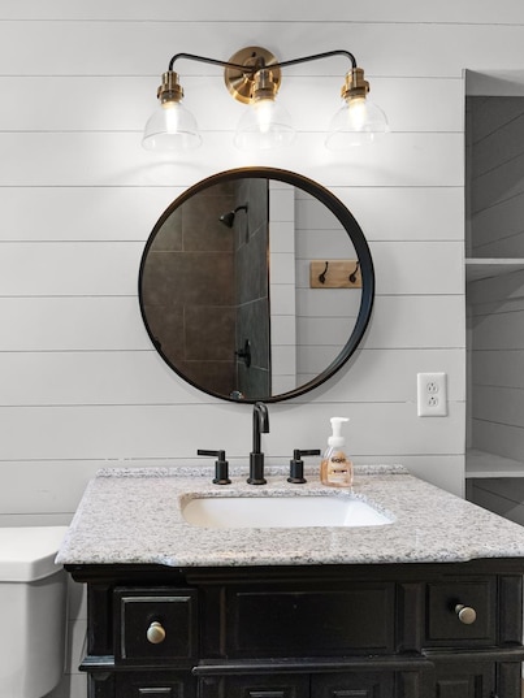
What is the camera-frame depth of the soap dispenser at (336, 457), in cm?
185.2
